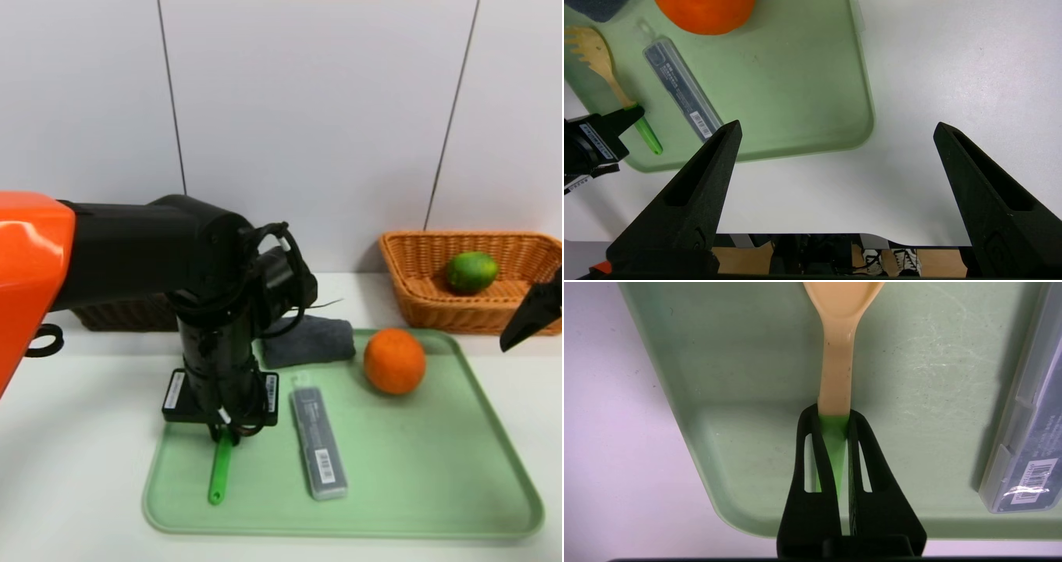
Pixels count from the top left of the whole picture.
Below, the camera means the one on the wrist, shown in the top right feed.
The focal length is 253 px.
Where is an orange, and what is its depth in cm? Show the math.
Pixel: (706, 14)
Edge pixels: (667, 17), (748, 17)
Span in pixels = 748 - 667 = 81 px
Physical span ~ 6.1 cm
Depth = focal length * physical span / span in pixels = 253 * 6.1 / 81 = 19.1 cm
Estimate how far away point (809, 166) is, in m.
0.312
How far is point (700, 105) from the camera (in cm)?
29.1
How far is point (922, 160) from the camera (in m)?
0.270
